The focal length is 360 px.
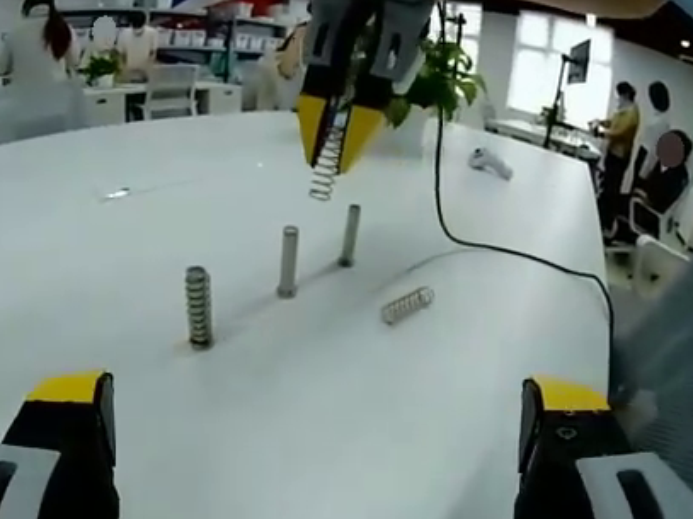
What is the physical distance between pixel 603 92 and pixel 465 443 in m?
5.678

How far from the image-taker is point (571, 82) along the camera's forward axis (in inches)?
88.70

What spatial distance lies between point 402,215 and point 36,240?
18.10 inches

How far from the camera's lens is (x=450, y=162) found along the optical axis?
86.5 cm

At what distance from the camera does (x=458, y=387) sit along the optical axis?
0.735ft

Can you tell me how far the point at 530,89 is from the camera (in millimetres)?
4450

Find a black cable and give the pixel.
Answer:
(438, 205)

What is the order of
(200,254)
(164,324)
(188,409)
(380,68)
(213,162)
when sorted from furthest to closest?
(213,162) > (200,254) > (164,324) > (380,68) > (188,409)

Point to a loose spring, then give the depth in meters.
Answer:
[406,305], 0.286 meters

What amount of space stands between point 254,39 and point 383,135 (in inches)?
222.83

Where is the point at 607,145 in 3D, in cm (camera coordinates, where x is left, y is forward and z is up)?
(-249.2, 262.0, 97.3)

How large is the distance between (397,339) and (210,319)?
13.3 cm

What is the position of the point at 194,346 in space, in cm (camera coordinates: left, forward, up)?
(10.0, 22.2, -6.1)

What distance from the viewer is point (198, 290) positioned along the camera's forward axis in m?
0.198

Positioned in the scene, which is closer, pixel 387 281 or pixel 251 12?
pixel 387 281

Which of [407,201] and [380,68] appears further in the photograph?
[407,201]

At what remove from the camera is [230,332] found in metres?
0.242

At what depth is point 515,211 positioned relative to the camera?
576 mm

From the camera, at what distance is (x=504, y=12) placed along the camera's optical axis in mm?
4318
